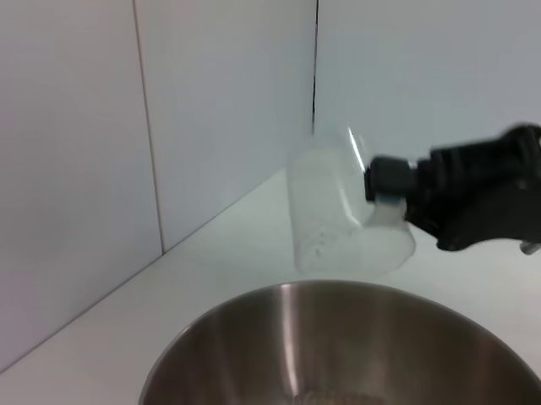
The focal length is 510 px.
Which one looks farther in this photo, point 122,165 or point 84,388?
point 122,165

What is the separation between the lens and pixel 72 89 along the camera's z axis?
424 mm

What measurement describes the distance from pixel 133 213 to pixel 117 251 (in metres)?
0.041

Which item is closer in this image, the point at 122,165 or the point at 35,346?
the point at 35,346

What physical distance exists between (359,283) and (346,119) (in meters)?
0.504

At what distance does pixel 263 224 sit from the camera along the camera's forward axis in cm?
64.1

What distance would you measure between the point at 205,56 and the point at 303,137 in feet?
1.021

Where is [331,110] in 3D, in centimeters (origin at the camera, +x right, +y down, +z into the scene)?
(10.9, -15.5, 84.2)

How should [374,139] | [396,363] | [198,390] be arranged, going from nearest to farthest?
[198,390]
[396,363]
[374,139]

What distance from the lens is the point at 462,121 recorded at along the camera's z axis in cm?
75.3

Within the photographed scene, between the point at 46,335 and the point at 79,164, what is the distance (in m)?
0.153

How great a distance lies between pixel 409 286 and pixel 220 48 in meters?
0.333

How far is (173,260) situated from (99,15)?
262 millimetres

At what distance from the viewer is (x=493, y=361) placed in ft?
1.044

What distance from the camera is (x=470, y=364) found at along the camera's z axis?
332mm

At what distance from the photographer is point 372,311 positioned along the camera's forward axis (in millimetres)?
376

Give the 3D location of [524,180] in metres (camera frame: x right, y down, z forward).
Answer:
(0.147, -0.014, 0.295)

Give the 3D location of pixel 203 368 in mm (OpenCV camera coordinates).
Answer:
(-40, 107, 338)

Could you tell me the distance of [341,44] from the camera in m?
0.787

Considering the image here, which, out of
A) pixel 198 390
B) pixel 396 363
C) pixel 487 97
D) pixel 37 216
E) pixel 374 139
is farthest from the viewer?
pixel 374 139

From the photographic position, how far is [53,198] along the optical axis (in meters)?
0.433

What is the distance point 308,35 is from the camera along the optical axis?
2.558ft

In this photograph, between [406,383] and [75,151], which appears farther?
[75,151]
